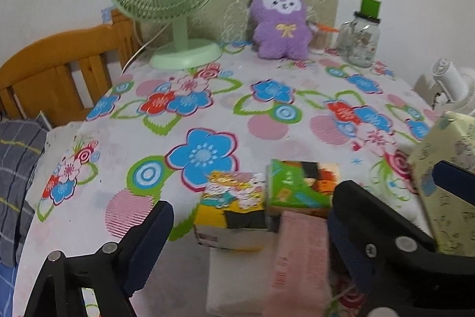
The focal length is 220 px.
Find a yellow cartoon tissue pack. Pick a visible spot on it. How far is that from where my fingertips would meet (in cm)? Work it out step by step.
Where the fingertips would meet: at (248, 201), depth ≈ 13.1 cm
Yellow cartoon tissue pack: at (230, 218), depth ≈ 14.7 cm
Forward = object depth - fingertip depth = 14.7 - 13.1 = 1.6 cm
Right of the fingertips ≈ -1.3 cm
Down from the fingertips ≈ 1.8 cm
Straight-line distance = √(forward² + right² + down²) = √(1.6² + (-1.3)² + 1.8²) = 2.7 cm
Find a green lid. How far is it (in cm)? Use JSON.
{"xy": [369, 6], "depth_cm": 39.0}
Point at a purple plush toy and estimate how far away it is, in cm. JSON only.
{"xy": [283, 33], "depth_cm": 43.6}
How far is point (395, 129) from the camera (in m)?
0.300
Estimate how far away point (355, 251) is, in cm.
6.4
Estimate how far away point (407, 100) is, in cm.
38.3
